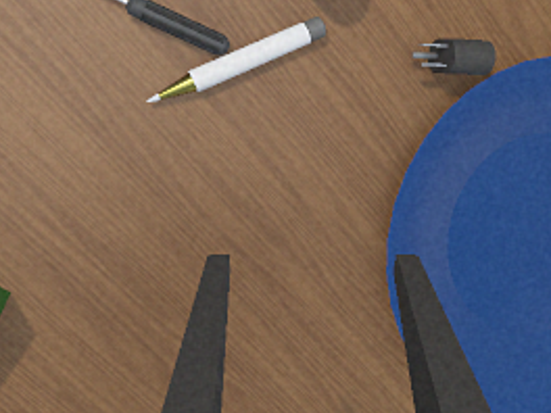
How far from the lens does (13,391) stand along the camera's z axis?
15.07 inches

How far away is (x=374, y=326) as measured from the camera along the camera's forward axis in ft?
1.435

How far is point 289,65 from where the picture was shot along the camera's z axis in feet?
1.237

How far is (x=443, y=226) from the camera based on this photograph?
1.400 ft

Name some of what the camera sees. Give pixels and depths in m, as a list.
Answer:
- screwdriver (153, 13): 0.337 m
- marker (245, 59): 0.355 m
- charger (458, 57): 0.365 m
